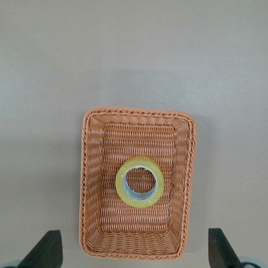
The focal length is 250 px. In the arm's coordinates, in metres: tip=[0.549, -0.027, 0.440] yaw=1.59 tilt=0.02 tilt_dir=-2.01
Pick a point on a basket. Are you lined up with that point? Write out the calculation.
Basket: pixel (91, 180)
Where the gripper would land: (148, 148)
Gap right in the image ≈ -0.130 m
Gap up in the image ≈ -0.067 m
Image right, in the arm's axes = (cos(yaw), sin(yaw)) = (cos(1.59), sin(1.59)) = (-0.019, 1.000)
Image up, in the arm's axes = (-sin(yaw), cos(yaw)) = (-1.000, -0.019)
Move = gap right × image right + gap up × image up = -0.130 × (-0.019, 1.000) + (-0.067) × (-1.000, -0.019) = (0.069, -0.129) m
New position = tip + move = (0.549, -0.027) + (0.069, -0.129) = (0.618, -0.156) m
Distance to move = √(0.069² + (-0.129)²) = 0.146 m
Lined up (within 0.02 m)? 0.146 ≥ 0.02, so no
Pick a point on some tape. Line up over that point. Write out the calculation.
Tape: pixel (140, 181)
Where the gripper would land: (148, 148)
Gap right in the image ≈ -0.023 m
Gap up in the image ≈ -0.081 m
Image right, in the arm's axes = (cos(yaw), sin(yaw)) = (cos(1.59), sin(1.59)) = (-0.019, 1.000)
Image up, in the arm's axes = (-sin(yaw), cos(yaw)) = (-1.000, -0.019)
Move = gap right × image right + gap up × image up = -0.023 × (-0.019, 1.000) + (-0.081) × (-1.000, -0.019) = (0.081, -0.021) m
New position = tip + move = (0.549, -0.027) + (0.081, -0.021) = (0.630, -0.048) m
Distance to move = √(0.081² + (-0.021)²) = 0.084 m
Lined up before the move (within 0.02 m)? 0.084 ≥ 0.02, so no
